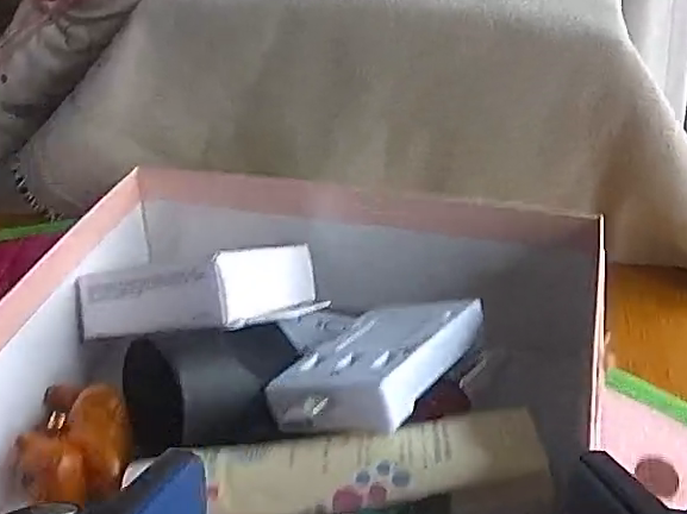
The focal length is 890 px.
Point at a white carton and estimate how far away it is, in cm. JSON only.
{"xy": [199, 288], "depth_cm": 30.7}
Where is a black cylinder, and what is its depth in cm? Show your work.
Location: (193, 389)
Opposite edges: (125, 399), (274, 378)
Apparent size = √((274 - 125)² + (399 - 378)²) = 150 px
True size ≈ 5.2 cm
Distance from the camera = focal length × true size / apparent size = 890 × 5.2 / 150 = 30.9 cm
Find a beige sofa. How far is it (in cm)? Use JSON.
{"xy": [395, 74], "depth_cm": 41.8}
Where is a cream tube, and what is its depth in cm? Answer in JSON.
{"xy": [372, 467], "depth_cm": 26.4}
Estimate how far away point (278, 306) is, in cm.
33.9
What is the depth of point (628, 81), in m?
0.391
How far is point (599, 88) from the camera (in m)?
0.396
